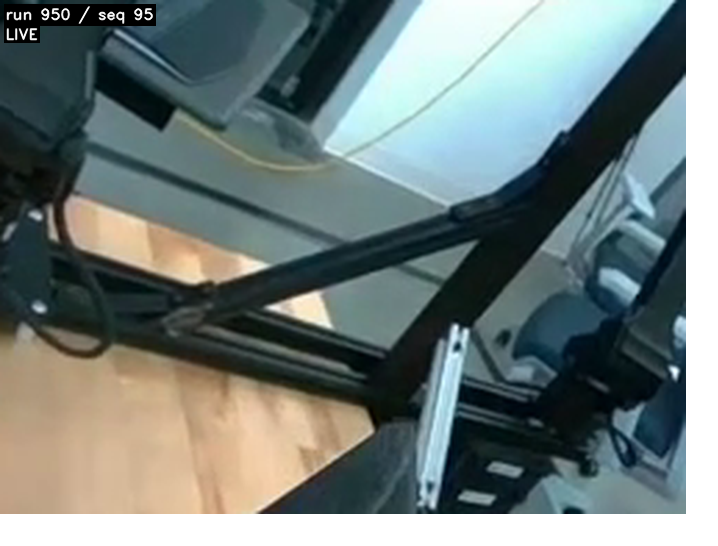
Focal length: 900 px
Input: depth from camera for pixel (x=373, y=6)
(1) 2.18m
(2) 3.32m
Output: 2
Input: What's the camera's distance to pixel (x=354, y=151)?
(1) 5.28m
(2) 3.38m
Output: 2
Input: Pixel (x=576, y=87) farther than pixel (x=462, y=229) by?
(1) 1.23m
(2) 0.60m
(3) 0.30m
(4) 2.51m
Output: 4
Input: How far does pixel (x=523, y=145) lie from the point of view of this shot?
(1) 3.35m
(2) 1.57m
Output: 1
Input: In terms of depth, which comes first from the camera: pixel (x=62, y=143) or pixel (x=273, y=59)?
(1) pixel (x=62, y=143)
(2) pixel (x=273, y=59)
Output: 1
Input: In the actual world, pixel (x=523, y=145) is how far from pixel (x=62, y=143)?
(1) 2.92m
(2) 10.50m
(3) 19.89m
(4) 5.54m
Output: 1
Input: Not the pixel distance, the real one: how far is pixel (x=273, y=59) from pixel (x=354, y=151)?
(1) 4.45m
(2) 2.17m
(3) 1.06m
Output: 2
